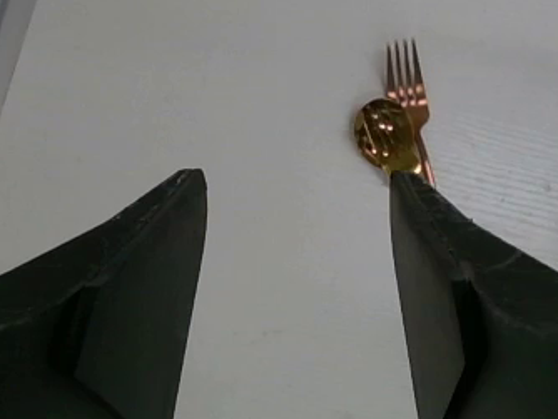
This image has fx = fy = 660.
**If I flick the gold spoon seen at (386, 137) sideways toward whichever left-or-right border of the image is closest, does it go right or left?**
right

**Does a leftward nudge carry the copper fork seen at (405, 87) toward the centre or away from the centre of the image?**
toward the centre

